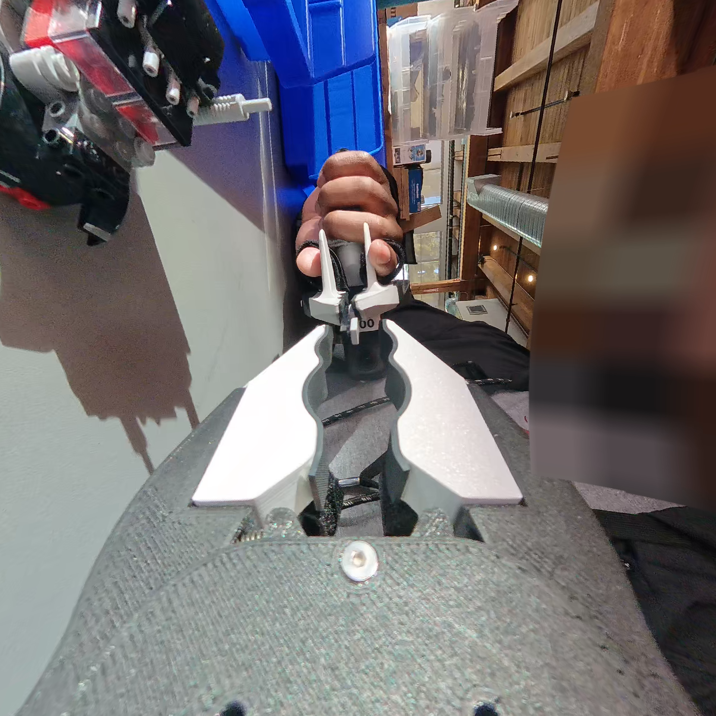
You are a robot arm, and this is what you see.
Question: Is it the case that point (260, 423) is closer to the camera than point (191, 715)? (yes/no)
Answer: No

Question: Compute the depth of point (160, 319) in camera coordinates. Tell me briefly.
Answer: 142 millimetres.

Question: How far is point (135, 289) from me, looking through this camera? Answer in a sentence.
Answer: It's roughly 129 millimetres from the lens.

